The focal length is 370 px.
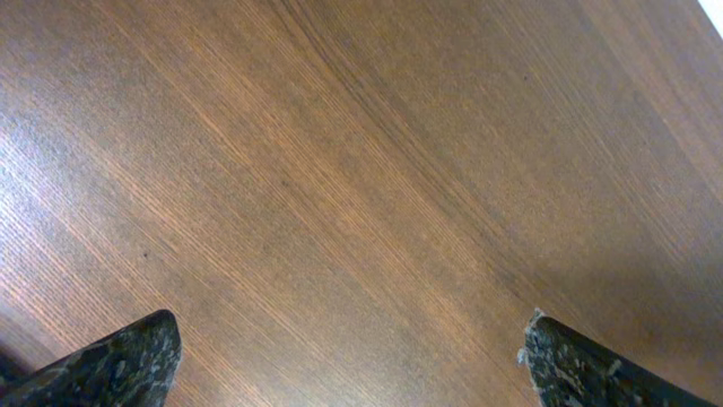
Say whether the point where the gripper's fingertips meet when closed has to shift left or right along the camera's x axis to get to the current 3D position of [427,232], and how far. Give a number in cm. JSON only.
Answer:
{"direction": "right", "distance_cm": 6.2}

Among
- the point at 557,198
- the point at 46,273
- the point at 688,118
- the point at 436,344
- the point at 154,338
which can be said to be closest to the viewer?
the point at 154,338

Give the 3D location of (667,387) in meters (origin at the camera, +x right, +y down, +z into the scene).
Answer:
(0.052, 0.031, 0.062)

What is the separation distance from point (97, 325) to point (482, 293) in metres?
0.326

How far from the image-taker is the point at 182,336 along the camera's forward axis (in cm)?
28.6

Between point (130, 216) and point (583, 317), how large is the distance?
44.1cm

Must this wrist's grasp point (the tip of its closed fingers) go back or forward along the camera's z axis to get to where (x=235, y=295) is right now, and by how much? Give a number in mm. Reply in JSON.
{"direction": "forward", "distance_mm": 202}

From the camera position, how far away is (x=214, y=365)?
29.2 centimetres

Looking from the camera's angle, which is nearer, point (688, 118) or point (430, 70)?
point (430, 70)

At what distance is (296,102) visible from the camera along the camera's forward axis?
0.313 metres

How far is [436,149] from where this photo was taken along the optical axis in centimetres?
34.7

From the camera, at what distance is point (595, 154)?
0.396 m

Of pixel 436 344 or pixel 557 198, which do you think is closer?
pixel 436 344

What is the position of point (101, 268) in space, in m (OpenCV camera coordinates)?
(-0.196, 0.048, 0.273)

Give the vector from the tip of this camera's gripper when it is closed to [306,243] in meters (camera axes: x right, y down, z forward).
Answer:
(-0.046, 0.000, 0.218)

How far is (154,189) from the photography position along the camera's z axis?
0.283 m

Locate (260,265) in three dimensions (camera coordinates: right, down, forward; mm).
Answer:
(-84, 50, 303)

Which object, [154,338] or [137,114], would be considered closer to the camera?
[154,338]

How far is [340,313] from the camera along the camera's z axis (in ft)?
1.048

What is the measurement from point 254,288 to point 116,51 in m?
0.213

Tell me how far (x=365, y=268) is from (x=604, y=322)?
10.97 inches

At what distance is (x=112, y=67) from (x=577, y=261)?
0.464 meters

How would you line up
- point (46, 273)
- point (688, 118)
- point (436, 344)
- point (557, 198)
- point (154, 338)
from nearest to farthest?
1. point (154, 338)
2. point (46, 273)
3. point (436, 344)
4. point (557, 198)
5. point (688, 118)

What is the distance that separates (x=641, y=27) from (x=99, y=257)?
59.0 cm

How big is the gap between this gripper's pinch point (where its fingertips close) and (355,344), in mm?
244

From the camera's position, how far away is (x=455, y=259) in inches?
13.75

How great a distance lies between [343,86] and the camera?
325mm
